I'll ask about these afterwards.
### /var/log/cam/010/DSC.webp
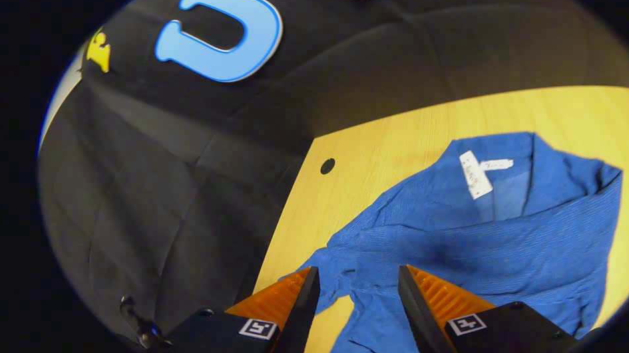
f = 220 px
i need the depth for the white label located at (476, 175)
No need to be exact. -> 260mm
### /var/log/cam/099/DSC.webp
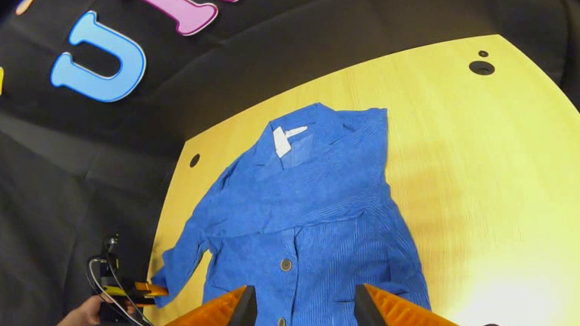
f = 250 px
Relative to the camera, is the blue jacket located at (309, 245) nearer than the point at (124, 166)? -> Yep
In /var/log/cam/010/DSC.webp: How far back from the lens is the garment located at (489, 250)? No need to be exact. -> 182mm
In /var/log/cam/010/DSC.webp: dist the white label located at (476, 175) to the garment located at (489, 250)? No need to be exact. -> 139mm
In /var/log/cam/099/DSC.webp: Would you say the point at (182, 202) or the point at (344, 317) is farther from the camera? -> The point at (182, 202)
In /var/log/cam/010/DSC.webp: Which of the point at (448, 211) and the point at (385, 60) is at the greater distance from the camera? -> The point at (385, 60)
